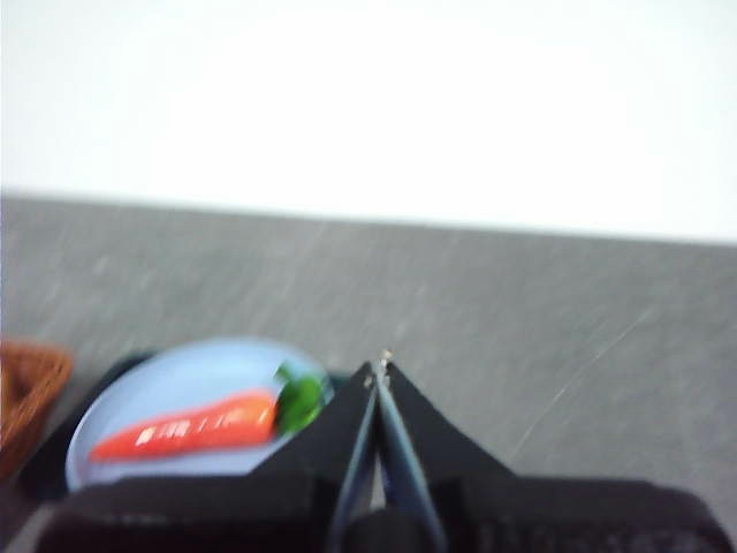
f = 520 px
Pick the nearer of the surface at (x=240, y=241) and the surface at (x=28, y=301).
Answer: the surface at (x=28, y=301)
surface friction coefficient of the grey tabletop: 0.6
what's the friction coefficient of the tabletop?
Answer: it's 0.6
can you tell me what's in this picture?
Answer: a blurry view past a dark gripper shows an orange-red carrot with a green top on a light blue plate, with part of a brown basket at the left, all on a grey surface.
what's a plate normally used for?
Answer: it's normally used for holding or serving food.
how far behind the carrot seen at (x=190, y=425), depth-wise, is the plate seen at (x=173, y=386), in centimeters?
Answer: 6.5 cm
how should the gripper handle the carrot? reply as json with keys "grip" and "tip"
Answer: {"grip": "gentle pinch across the middle of the body", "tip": "close slowly and lift straight up so it doesn't roll or drag what's under it"}
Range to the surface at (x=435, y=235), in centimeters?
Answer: 77.4 cm
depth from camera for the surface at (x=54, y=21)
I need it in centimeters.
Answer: 73.3 cm
